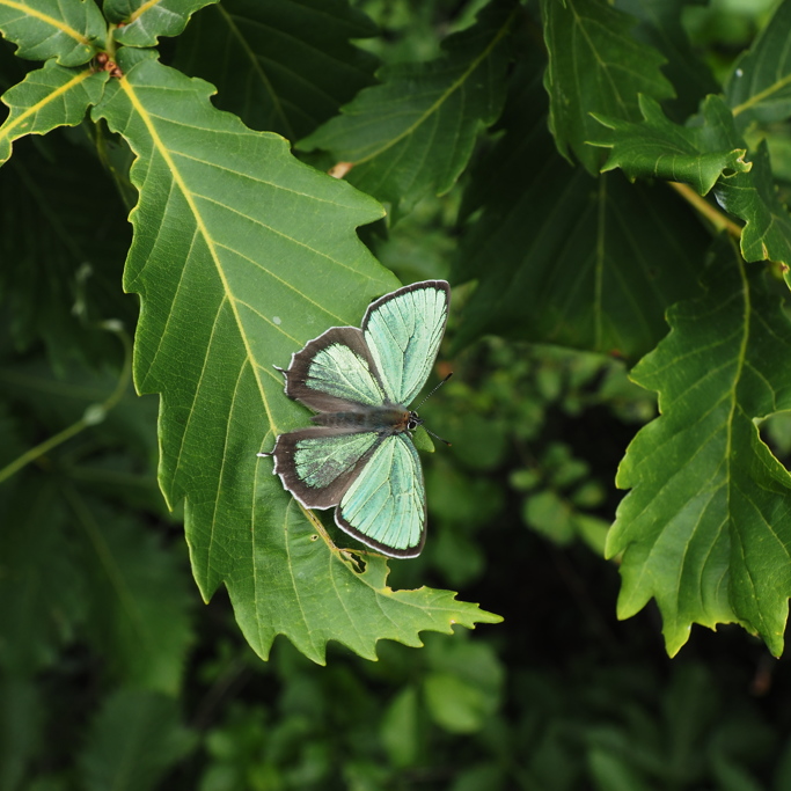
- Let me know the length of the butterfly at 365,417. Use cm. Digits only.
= 3.4
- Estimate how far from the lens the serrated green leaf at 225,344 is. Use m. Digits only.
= 0.145
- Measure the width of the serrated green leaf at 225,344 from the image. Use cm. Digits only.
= 3.7
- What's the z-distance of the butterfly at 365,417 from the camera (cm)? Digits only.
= 16.0
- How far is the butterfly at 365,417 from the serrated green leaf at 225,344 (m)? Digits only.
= 0.027
